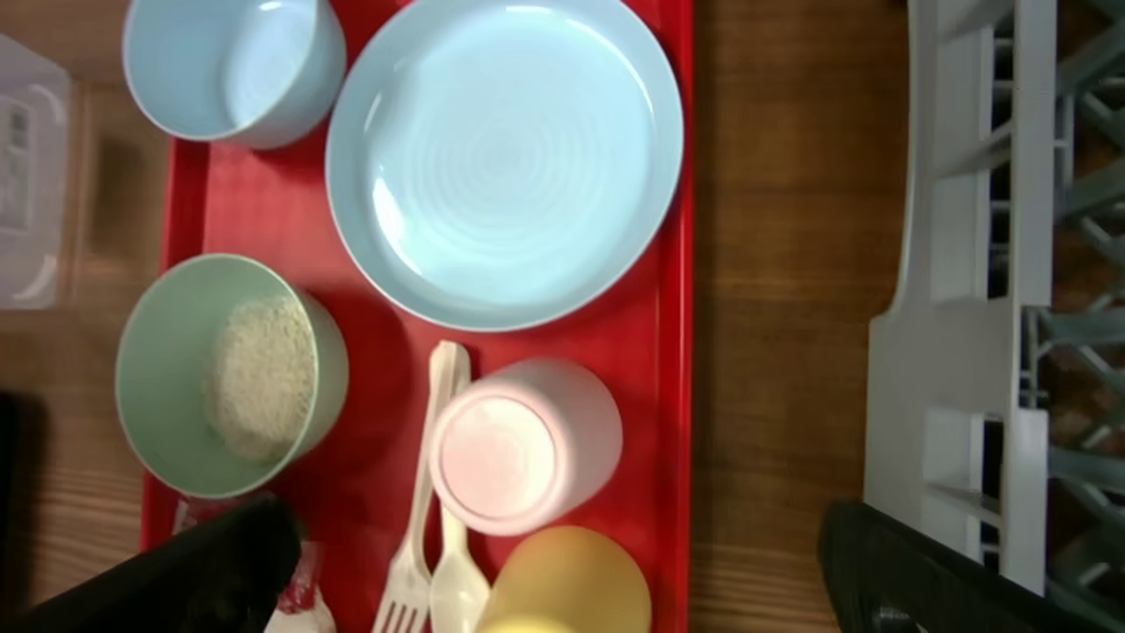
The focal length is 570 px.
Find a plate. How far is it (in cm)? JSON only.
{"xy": [505, 132], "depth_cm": 30.3}
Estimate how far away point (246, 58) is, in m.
0.34
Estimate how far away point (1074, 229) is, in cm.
24.0
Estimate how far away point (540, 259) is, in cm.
29.4
